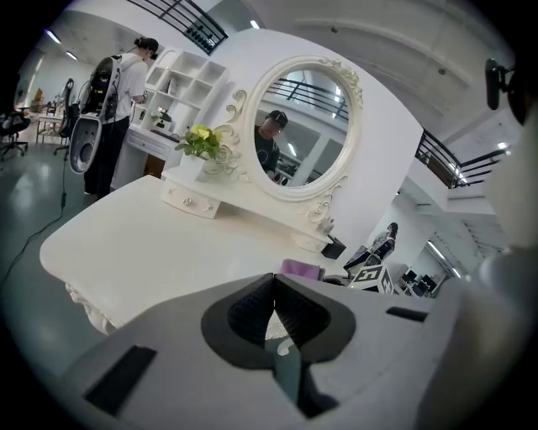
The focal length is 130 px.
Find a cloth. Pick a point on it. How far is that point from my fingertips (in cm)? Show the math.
Where the fingertips would meet: at (279, 270), depth ~ 11.0 cm
Cloth: at (302, 270), depth ~ 31.2 cm
Forward = object depth - fingertip depth = 31.2 - 11.0 = 20.2 cm
Right of the fingertips ~ 7.4 cm
Down from the fingertips ~ 9.9 cm
Distance = sqrt(forward**2 + right**2 + down**2) = sqrt(20.2**2 + 7.4**2 + 9.9**2) = 23.7 cm
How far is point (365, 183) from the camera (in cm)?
63.1
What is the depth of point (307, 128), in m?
2.744
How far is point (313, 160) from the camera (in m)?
2.908
